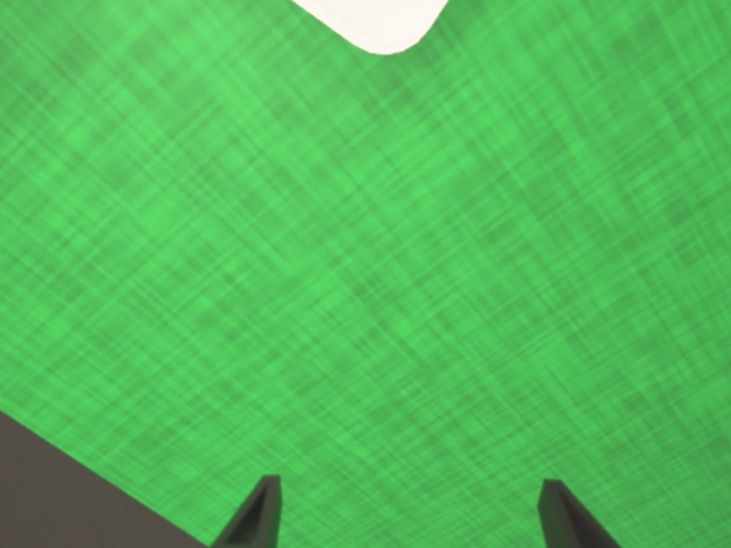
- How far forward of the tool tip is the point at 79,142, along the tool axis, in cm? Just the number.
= 21.8
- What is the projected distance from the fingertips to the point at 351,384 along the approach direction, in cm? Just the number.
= 22.0
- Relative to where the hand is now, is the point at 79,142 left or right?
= left
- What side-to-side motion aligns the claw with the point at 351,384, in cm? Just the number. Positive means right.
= -2.2
